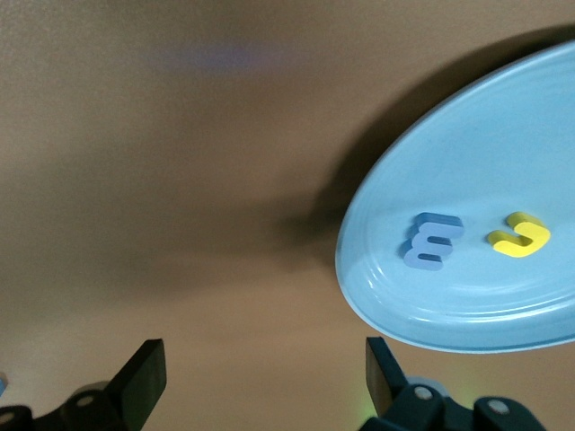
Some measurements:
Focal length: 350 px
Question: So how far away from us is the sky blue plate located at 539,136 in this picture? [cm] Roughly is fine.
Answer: 15

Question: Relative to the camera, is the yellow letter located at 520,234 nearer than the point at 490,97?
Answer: No.

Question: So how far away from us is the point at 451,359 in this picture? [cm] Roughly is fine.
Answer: 29

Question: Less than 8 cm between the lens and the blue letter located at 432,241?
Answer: No.

